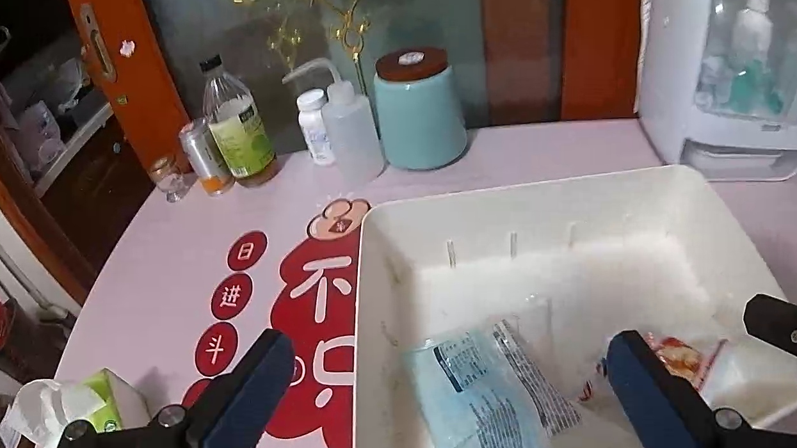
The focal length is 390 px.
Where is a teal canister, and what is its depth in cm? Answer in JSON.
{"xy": [422, 125], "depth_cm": 45.4}
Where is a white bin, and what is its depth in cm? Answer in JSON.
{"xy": [639, 249], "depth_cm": 37.2}
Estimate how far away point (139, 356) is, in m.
0.33
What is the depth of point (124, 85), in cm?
47.7
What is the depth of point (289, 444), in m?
0.27
